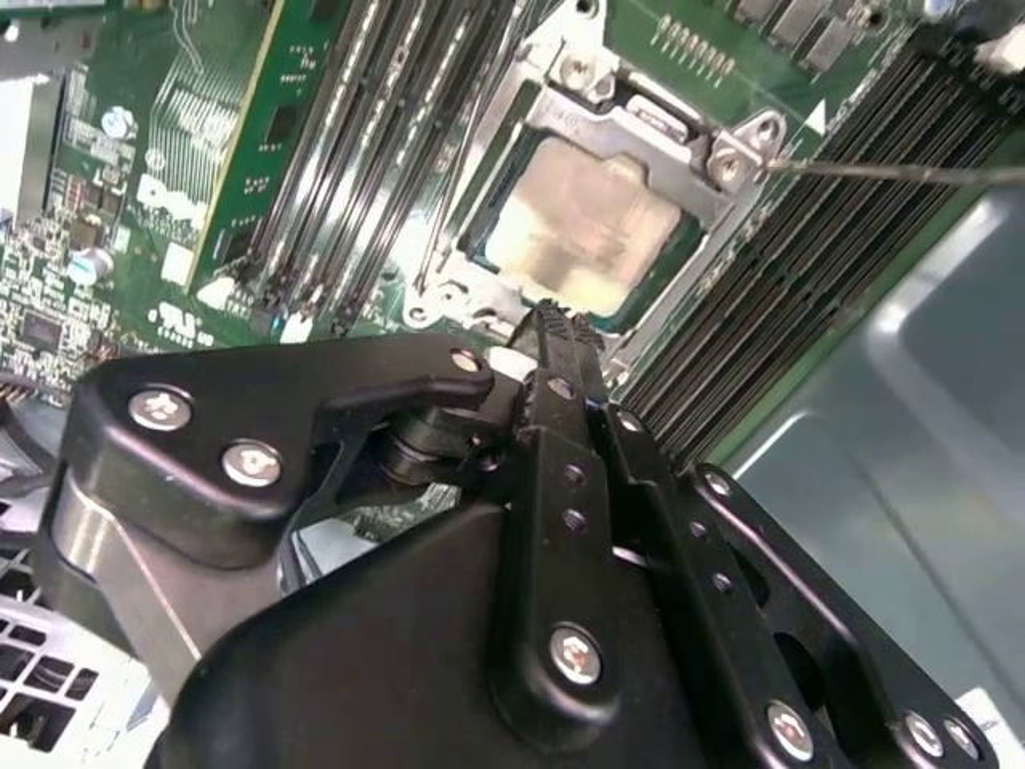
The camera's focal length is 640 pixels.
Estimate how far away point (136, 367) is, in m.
0.072
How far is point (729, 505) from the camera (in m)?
0.113
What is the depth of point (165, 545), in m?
0.066
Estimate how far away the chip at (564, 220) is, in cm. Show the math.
Physical size ≈ 4.4 cm
Edges: (512, 189), (649, 270)
Apparent size = √((649 − 512)² + (270 − 189)²) = 159 px
Distance = focal length × physical size / apparent size = 640 × 4.4 / 159 = 17.7 cm
